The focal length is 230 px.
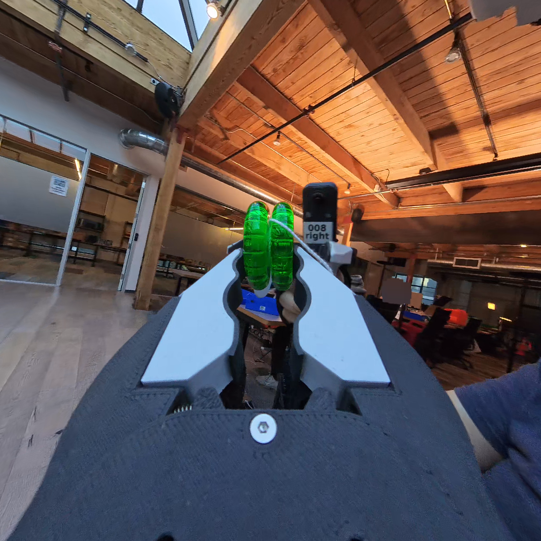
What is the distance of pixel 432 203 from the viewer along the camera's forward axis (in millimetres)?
4945

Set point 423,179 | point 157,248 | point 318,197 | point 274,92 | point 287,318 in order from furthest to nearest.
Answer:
point 423,179
point 157,248
point 274,92
point 318,197
point 287,318

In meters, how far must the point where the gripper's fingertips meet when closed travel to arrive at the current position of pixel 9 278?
5.477

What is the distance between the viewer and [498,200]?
405.1 cm

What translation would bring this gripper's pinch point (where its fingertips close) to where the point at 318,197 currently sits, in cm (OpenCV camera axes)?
(6.2, -7.9, 13.7)

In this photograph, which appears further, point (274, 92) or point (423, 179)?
point (423, 179)

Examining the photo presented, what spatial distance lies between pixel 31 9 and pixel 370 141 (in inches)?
176.91

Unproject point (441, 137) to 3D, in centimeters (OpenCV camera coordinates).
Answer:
(246.3, -192.0, 326.6)

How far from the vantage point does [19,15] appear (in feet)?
8.205

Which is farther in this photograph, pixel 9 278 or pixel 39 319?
pixel 9 278

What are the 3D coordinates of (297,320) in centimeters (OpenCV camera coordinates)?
(1.0, 1.8, 8.3)

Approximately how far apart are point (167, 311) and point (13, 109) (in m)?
5.487

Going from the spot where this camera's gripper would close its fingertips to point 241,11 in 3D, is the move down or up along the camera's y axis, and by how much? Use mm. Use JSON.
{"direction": "up", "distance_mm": 2215}

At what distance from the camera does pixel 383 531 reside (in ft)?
0.123

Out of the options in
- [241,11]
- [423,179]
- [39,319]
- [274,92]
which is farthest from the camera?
[423,179]

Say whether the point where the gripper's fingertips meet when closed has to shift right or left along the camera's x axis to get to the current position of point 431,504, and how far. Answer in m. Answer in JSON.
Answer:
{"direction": "right", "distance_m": 0.029}

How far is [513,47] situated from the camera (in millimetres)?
2038

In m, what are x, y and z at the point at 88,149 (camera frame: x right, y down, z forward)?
(-3.107, -2.076, 3.884)

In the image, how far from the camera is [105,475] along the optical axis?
44 mm

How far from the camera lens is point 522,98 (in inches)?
97.19

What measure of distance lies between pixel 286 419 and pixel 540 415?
0.401 m

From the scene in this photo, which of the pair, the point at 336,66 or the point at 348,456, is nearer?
the point at 348,456

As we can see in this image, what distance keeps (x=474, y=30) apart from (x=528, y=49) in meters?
0.539

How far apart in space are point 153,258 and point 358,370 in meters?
3.891

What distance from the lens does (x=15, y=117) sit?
335.6 centimetres

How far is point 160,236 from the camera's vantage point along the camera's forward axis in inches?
138.17

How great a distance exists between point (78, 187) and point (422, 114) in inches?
213.51
